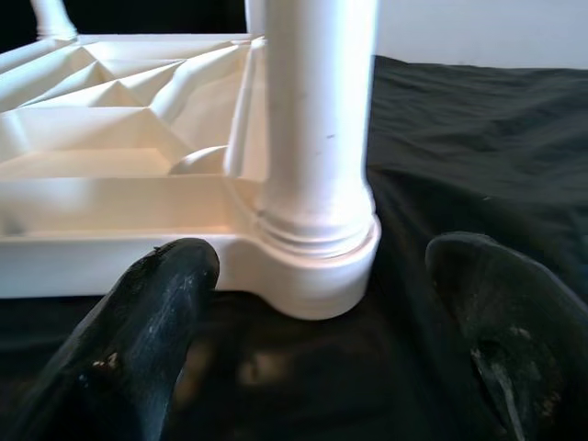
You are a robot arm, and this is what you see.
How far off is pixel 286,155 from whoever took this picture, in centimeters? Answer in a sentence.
The camera sees pixel 286,155 at a depth of 12.5 cm.
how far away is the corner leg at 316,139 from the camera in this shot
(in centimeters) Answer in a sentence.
The corner leg at 316,139 lies at roughly 11.8 cm from the camera.
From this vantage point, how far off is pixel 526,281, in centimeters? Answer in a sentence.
Pixel 526,281 is at a depth of 6.7 cm.
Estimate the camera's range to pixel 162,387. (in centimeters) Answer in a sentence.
From the viewpoint of this photo, pixel 162,387 is 6.8 cm away.
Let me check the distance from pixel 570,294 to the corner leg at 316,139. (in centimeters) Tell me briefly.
Straight-line distance, pixel 570,294 to the corner leg at 316,139: 7.8 cm.
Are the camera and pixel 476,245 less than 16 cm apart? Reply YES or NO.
YES
